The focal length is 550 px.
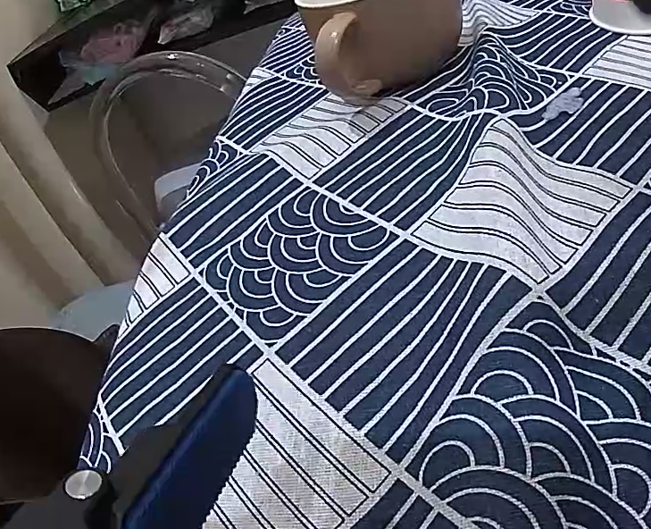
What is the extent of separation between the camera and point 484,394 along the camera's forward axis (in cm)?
14.7

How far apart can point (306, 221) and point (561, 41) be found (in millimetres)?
190

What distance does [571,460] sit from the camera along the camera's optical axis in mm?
127

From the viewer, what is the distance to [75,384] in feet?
0.924

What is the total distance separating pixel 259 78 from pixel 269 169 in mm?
144

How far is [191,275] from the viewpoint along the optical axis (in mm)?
264

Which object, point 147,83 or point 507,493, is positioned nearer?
point 507,493

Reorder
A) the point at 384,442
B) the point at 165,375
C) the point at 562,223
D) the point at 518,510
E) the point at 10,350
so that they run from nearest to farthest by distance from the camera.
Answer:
the point at 518,510 < the point at 384,442 < the point at 562,223 < the point at 165,375 < the point at 10,350

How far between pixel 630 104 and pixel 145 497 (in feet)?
0.835

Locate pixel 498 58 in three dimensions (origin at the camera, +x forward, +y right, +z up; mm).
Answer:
(275, 91, 112)

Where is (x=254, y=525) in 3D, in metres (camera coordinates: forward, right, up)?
(0.160, -0.027, -0.081)

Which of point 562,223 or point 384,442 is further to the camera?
point 562,223

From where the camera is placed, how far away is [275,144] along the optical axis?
31.8cm

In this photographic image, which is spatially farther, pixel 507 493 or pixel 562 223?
pixel 562 223

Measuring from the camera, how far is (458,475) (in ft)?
0.447

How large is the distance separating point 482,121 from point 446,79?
8.0 cm

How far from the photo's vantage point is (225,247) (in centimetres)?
26.8

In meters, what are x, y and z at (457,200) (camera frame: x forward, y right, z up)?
(0.221, 0.054, 0.026)

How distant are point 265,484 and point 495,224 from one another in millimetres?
120

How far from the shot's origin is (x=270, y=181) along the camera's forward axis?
289 millimetres

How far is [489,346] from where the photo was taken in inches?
6.16

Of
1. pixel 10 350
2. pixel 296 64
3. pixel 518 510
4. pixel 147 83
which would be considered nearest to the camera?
pixel 518 510

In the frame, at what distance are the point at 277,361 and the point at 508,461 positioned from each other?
3.87 inches
